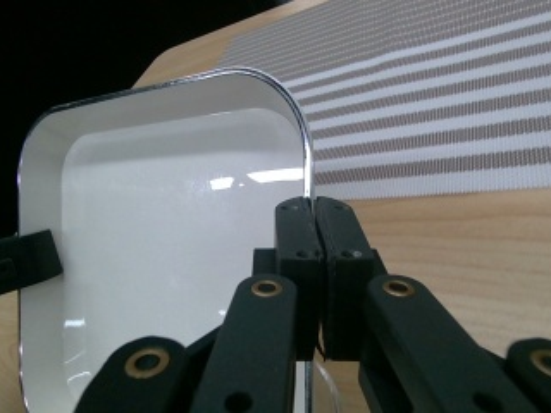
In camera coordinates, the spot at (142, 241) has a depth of 18 cm.
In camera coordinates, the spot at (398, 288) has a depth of 7 cm.
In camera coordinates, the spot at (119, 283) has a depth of 18 cm.
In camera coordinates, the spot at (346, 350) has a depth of 8 cm.
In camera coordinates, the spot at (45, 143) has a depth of 19 cm.
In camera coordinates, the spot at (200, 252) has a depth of 17 cm.
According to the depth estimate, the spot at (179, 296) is 17 cm from the camera.
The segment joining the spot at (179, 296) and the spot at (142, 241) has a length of 3 cm.
